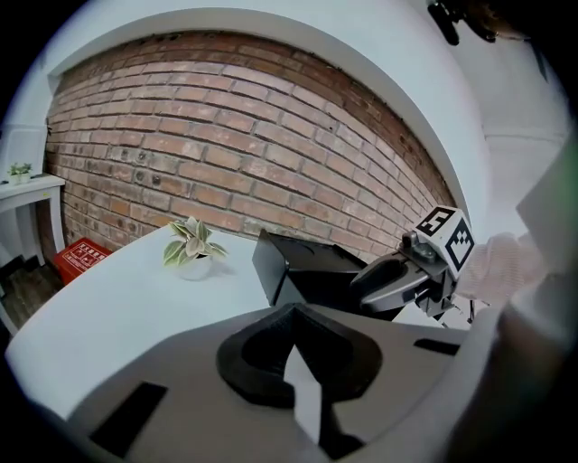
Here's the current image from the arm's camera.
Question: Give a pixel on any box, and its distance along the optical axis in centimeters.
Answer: (307, 271), 20 centimeters

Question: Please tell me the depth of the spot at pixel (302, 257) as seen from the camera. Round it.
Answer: Approximately 25 centimeters

